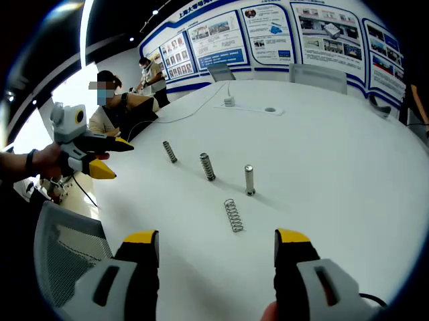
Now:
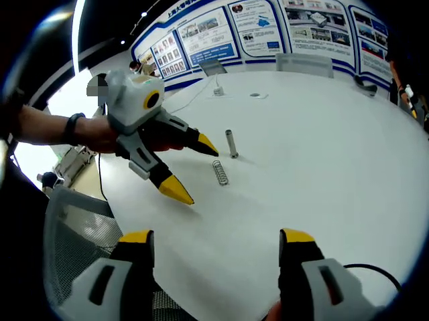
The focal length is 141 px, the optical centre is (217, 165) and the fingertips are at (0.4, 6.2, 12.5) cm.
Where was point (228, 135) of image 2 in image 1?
[249, 172]
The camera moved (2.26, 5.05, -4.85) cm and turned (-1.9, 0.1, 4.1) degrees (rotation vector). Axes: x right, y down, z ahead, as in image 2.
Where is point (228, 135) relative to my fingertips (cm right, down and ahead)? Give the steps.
Same point in image 1: (249, 172)
Lens distortion: small
Without the rotation = (249, 172) rotated by (1.9, -0.1, -4.1) degrees = (249, 165)
Disparity in y = 165 − 135 = 30 px
Pixels from centre = 165 − 165 = 0 px
Depth = (focal length × move down − pixels from centre × move ahead) ÷ disparity = (141 × 5.05 − 0 × (-4.85)) ÷ 30 = (712.05 − 0) ÷ 30 = 712.05 ÷ 30 = 23.7 cm
Right of the camera ≈ 2.0 cm
Down from the camera ≈ -5.1 cm
From the fingertips = (right, down, depth) − fingertips = (2.0, -5.1, 23.7) − (0.4, 6.2, 12.5) = (1.6, -11.3, 11.2) cm
Would the fingertips close on that exact spot? no
